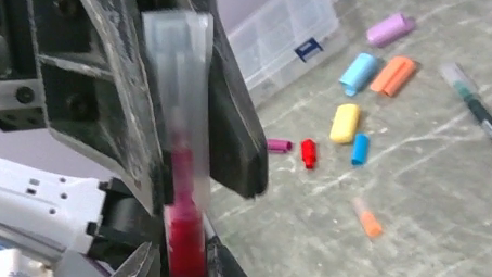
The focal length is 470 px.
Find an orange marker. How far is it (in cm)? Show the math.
Location: (400, 66)
Endpoints: (380, 92), (408, 58)
Apparent size = sqrt((408 - 380)^2 + (92 - 58)^2) = 44 px
True size ≈ 4.3 cm
Depth = focal length * true size / apparent size = 470 * 4.3 / 44 = 45.9 cm
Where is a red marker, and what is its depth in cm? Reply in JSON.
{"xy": [308, 147], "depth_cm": 50.6}
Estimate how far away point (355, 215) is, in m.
0.44
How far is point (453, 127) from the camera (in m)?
0.41
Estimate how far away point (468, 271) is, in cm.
34.5
